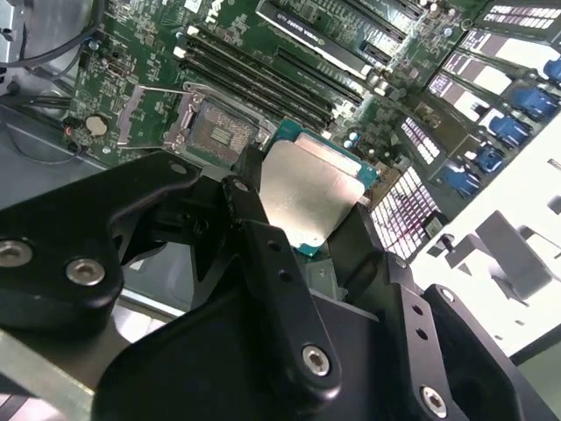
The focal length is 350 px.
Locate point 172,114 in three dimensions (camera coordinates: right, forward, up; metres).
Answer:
(-0.105, 0.340, 0.093)

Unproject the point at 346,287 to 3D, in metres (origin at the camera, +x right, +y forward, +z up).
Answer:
(0.025, 0.130, -0.029)

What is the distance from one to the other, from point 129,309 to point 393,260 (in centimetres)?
22.5

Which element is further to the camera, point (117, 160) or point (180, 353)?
point (117, 160)

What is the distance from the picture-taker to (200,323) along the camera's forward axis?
0.223 feet

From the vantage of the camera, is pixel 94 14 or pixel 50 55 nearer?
pixel 50 55

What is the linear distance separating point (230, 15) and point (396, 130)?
0.182m

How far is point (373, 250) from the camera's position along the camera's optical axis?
12.5 centimetres

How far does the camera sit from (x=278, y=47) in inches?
11.84

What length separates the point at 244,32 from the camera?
298 millimetres

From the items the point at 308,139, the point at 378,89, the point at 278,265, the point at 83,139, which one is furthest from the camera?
the point at 83,139

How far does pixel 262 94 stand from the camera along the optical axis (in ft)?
1.065

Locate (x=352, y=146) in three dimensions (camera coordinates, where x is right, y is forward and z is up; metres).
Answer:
(0.074, 0.349, 0.062)

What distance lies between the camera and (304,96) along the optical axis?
32.4 cm

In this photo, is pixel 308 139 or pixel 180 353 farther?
pixel 308 139

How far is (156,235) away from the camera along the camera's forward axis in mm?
100

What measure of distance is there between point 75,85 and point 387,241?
322 millimetres

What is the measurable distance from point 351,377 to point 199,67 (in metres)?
0.304

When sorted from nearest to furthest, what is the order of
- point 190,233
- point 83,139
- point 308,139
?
1. point 190,233
2. point 308,139
3. point 83,139

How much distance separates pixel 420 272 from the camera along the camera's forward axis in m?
0.237

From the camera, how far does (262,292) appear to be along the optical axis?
7.1cm

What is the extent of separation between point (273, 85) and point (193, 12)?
0.090m
